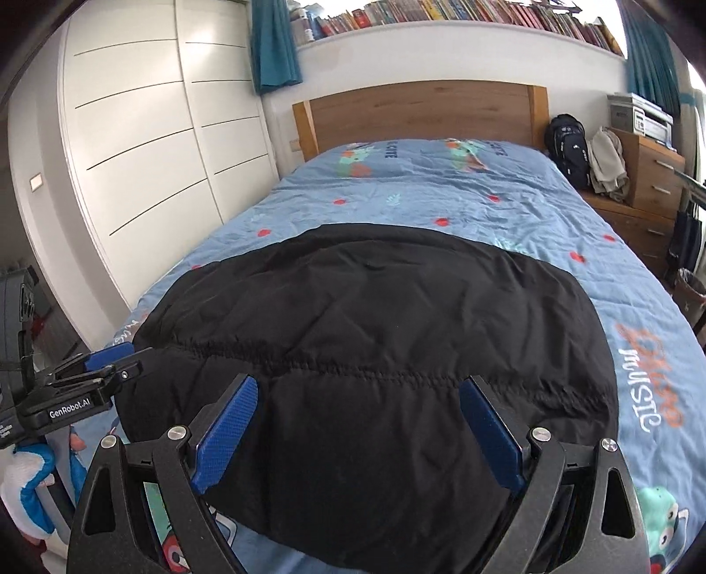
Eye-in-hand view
Estimate the camera's range to the spot at pixel (499, 207). Give it in centimetres. Format: JSON
=> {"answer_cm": 70.5}
I need to know if the spot at pixel (194, 135) is closer than 81cm to the camera. Format: JSON
=> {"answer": false}
Tell me which of the spot at pixel (453, 121) and the spot at pixel (193, 133) is more distant from the lens. Format: JSON
=> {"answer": "spot at pixel (453, 121)"}
